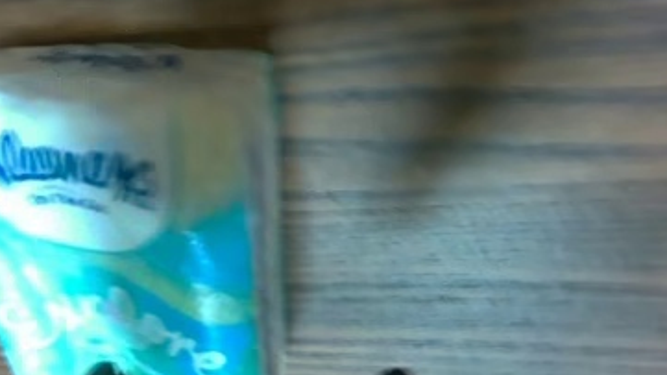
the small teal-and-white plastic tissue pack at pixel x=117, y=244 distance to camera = 0.090 metres
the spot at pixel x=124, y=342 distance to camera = 0.102 metres
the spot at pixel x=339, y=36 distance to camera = 0.095 metres
